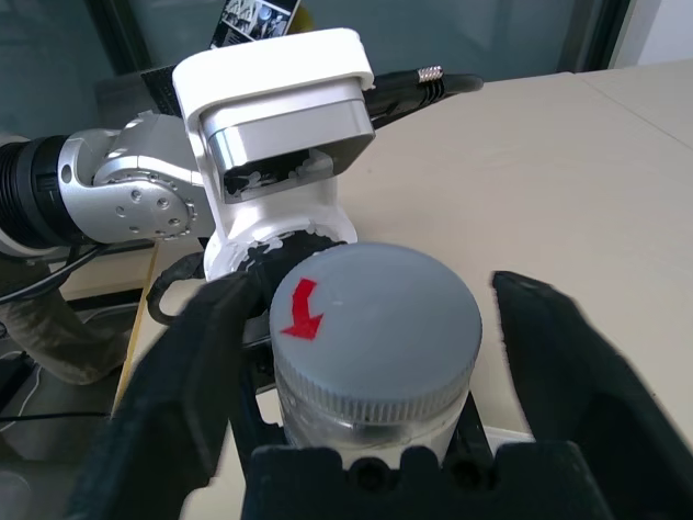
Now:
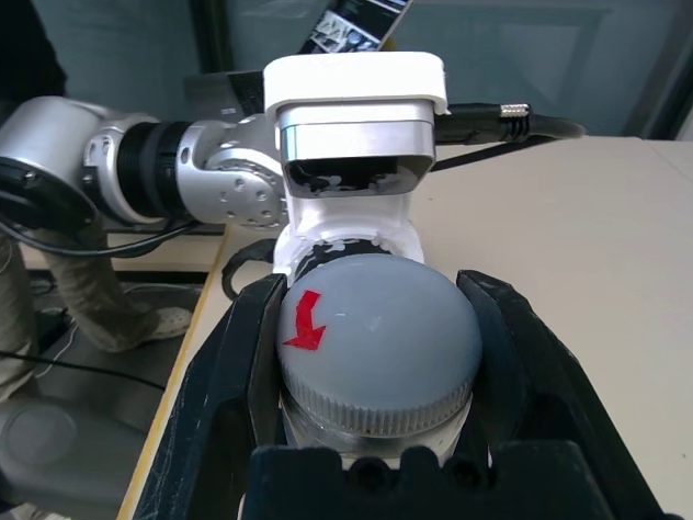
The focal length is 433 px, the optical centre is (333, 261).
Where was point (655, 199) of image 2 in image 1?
[597, 131]
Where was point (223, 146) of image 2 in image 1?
[109, 156]
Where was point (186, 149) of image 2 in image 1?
[67, 167]
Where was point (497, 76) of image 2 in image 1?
[425, 31]
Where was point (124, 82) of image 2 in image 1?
[34, 100]
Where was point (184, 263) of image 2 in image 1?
[142, 279]
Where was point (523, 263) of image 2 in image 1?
[478, 221]
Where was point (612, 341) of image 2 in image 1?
[577, 286]
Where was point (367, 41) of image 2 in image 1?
[278, 14]
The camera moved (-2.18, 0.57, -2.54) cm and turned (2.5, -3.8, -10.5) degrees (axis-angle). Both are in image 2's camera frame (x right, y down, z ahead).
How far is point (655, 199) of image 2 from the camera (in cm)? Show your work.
In image 1: (597, 131)
Lens distortion: too large to triangulate
Depth by eye: about 56.3 cm
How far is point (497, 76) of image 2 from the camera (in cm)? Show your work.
In image 1: (425, 31)
Lens distortion: small
Without the rotation = (425, 31) rotated by (-2.5, 3.8, 10.5) degrees = (492, 73)
Parallax in x = 492 - 497 = -5 px, too small to triangulate
Depth by eye: about 105.5 cm
